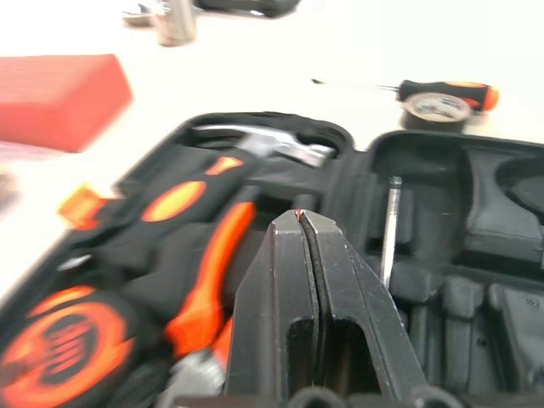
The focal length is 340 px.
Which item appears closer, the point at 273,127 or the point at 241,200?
the point at 241,200

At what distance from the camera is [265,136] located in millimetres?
252

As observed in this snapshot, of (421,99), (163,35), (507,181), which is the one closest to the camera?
(507,181)

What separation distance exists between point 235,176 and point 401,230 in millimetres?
106

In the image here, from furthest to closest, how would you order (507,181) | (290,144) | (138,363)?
(290,144) > (507,181) > (138,363)

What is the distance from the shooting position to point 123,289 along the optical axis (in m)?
0.167

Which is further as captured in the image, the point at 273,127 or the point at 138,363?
the point at 273,127

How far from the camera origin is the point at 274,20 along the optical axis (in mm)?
560

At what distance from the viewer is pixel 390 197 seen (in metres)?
0.200

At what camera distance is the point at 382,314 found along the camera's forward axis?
6.1cm

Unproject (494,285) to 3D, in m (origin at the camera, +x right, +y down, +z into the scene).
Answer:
(0.101, 0.036, 0.150)

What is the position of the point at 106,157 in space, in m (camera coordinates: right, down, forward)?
(-0.150, -0.044, 0.305)

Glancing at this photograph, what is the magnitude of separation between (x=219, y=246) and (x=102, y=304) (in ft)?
0.201

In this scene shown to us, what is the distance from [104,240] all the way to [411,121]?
9.70 inches

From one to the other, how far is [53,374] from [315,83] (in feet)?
1.107

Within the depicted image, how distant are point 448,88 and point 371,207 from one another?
177 mm

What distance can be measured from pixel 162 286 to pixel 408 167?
17.2cm

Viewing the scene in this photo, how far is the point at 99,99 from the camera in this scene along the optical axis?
13.39 inches

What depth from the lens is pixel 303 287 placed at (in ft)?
0.205

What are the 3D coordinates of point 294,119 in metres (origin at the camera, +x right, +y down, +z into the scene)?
(0.018, -0.067, 0.260)

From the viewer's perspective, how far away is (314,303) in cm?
6.0

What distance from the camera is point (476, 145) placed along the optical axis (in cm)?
22.1

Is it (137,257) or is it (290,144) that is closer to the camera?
(137,257)
